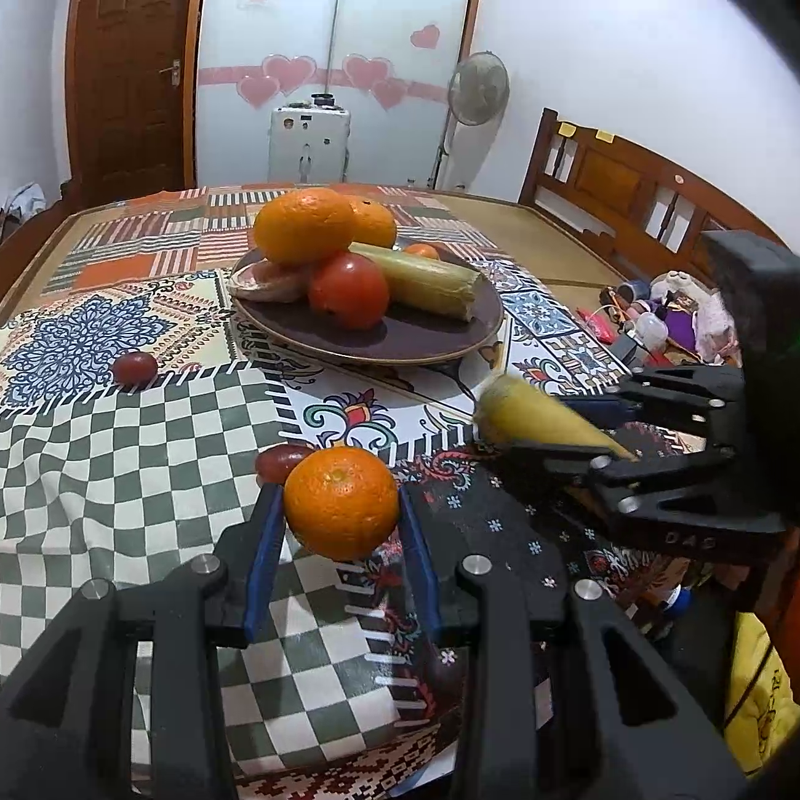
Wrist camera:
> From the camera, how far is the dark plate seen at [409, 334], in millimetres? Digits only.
239
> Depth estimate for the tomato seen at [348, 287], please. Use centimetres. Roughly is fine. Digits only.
21
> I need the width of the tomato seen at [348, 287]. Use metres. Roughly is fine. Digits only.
0.05
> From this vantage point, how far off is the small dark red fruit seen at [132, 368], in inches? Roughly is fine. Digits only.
8
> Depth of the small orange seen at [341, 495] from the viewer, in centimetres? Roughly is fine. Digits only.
10
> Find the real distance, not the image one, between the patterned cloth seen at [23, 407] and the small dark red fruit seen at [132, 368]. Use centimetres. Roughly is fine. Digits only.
9
